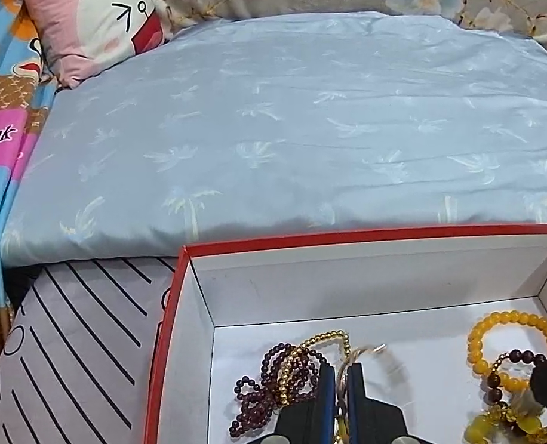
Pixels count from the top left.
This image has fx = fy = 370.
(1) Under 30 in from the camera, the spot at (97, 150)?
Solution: yes
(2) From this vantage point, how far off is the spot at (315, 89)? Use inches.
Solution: approx. 16.7 in
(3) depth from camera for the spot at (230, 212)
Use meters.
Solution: approx. 0.242 m
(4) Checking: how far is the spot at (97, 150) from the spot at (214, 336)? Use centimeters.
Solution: approx. 24.7 cm
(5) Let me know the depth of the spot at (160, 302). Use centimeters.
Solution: approx. 23.0 cm
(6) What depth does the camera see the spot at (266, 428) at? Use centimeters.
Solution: approx. 15.4 cm
